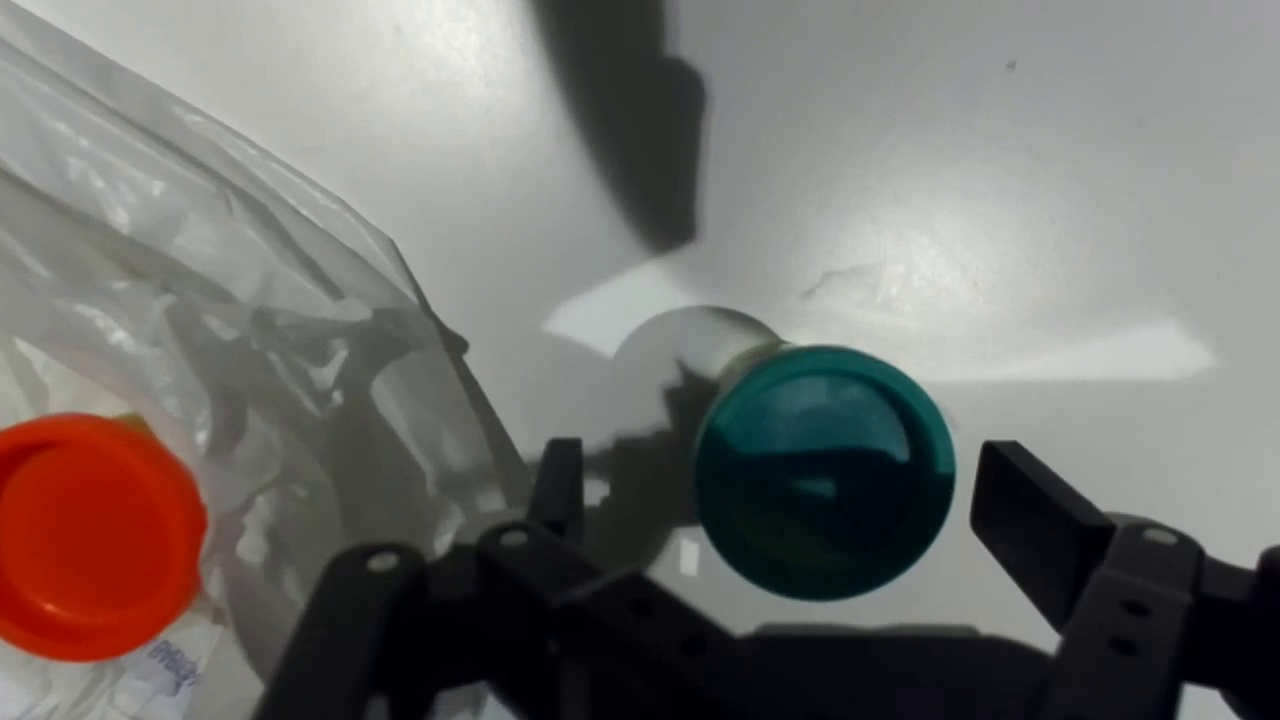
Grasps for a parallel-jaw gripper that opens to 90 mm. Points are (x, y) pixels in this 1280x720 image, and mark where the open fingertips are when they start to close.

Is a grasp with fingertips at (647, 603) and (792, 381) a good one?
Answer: No

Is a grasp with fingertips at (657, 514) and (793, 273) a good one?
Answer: Yes

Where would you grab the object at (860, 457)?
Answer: [[664, 518], [933, 350]]

